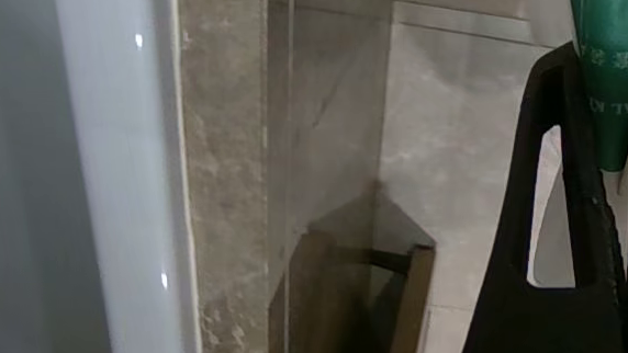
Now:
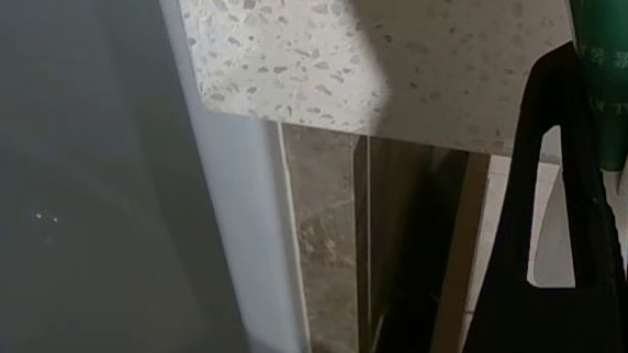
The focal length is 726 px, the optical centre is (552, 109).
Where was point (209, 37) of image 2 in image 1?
out of view
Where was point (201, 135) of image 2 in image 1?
[91, 187]
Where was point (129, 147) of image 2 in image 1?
[19, 275]
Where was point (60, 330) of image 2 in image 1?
out of view
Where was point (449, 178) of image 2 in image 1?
[383, 307]
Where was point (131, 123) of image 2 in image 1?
[25, 245]
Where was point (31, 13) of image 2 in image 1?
out of view
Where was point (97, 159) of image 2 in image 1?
out of view
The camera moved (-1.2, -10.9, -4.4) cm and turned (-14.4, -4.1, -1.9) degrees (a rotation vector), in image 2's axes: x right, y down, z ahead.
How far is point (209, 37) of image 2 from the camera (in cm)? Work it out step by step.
In image 1: out of view, so can't triangulate
Depth by eye ≈ 22.8 cm
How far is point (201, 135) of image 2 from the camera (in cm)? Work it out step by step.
In image 1: (91, 187)
Lens distortion: small
With the camera's turn undone = (91, 187) rotated by (14.4, 4.1, 1.9) degrees = (159, -10)
Disparity in y = -10 − 135 = -145 px
Pixels from centre = -10 − 109 = -119 px
Depth = (focal length × move down − pixels from centre × move ahead) / disparity = (726 × (-10.9) − (-119) × (-4.4)) / (-145) = (-7913.4 − 523.6) / (-145) = -8437 / (-145) = 58.2 cm
